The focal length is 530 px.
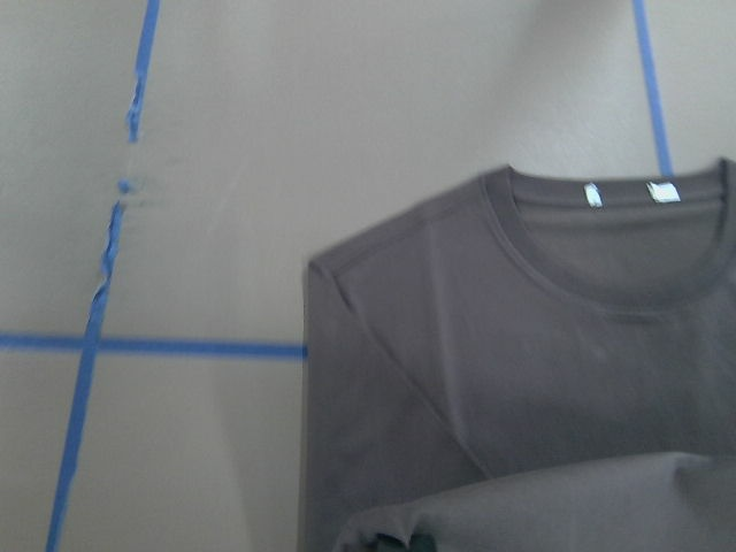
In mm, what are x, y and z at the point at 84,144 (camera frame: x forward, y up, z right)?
(385, 97, -205)

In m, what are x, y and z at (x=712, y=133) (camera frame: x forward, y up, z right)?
(0.417, 0.114, 0.269)

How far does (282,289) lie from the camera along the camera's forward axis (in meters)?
0.363

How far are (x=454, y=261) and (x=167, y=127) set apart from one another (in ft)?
0.759

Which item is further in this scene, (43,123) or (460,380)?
(43,123)

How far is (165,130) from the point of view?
392 millimetres

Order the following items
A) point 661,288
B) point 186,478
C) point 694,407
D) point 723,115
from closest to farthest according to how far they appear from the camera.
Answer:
point 186,478 → point 694,407 → point 661,288 → point 723,115

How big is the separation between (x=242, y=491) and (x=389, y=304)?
0.149 metres

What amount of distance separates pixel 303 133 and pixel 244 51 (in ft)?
0.280

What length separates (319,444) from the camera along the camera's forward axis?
33.3 centimetres

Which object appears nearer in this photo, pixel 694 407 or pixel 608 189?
pixel 694 407

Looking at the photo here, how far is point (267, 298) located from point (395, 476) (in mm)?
141

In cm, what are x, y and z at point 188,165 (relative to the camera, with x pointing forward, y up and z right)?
(38.5, 8.2, -13.0)

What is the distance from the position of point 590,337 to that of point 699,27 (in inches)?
11.59

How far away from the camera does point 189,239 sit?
1.210ft

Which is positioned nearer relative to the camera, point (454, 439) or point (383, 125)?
point (454, 439)

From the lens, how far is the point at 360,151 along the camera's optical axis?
15.61 inches

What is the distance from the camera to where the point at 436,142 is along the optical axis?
40.2 centimetres

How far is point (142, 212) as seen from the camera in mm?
373

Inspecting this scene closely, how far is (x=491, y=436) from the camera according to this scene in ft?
1.113

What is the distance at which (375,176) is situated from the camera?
391 mm

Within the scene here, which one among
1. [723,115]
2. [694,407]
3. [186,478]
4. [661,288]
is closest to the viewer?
[186,478]

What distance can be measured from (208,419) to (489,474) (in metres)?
0.179
